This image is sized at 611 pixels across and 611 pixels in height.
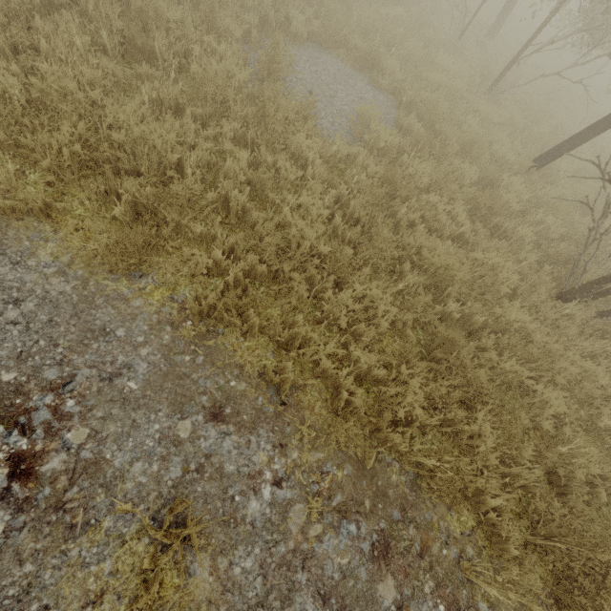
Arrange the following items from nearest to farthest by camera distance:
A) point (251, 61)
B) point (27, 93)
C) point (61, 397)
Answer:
point (61, 397) → point (27, 93) → point (251, 61)

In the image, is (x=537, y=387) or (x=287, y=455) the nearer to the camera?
(x=287, y=455)

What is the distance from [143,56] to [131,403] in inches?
193

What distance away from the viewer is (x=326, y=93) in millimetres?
6168

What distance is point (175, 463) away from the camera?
7.86 feet

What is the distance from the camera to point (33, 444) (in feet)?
7.06

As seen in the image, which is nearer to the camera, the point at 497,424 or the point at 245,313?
the point at 245,313

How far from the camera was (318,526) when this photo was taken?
255 cm

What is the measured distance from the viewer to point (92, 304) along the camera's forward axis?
107 inches

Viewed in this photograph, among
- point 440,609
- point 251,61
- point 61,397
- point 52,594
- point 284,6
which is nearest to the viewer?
point 52,594

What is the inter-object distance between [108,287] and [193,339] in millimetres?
909

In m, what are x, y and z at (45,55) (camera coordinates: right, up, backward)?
(-3.02, 2.90, -3.54)

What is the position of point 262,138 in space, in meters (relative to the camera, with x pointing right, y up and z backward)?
(-0.62, 2.37, -4.35)

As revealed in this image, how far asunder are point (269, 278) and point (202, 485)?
6.86ft

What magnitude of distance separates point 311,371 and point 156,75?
15.3ft

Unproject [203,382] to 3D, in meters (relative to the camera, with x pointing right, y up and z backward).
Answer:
(-0.92, -0.69, -2.75)

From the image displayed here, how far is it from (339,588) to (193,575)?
1138 mm

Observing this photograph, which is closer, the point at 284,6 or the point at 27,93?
the point at 27,93

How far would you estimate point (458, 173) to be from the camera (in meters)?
5.65

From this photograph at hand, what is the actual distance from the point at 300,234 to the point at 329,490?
251 centimetres

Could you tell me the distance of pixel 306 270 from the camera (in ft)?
11.4

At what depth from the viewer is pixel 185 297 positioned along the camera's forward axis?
121 inches

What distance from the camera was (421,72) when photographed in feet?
24.0
